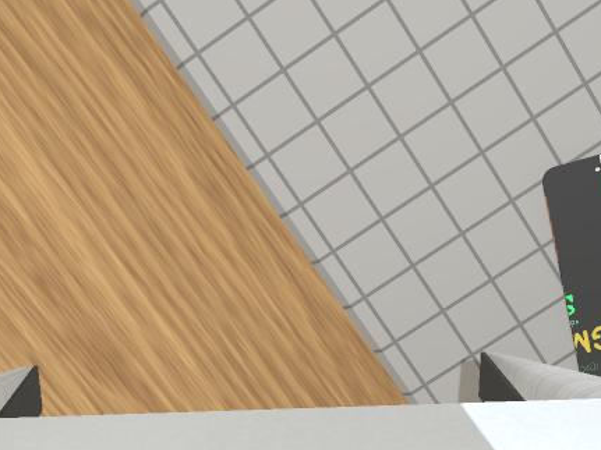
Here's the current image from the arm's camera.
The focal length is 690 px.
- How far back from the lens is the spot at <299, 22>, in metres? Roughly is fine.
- 0.15 m.
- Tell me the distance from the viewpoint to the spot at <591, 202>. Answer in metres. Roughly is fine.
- 0.16 m.
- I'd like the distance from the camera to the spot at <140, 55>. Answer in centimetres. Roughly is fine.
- 95 cm.
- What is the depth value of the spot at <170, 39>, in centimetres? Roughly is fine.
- 15 cm.
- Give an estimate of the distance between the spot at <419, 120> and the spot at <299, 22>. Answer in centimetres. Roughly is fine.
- 3 cm.
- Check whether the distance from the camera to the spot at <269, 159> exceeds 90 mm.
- Yes.
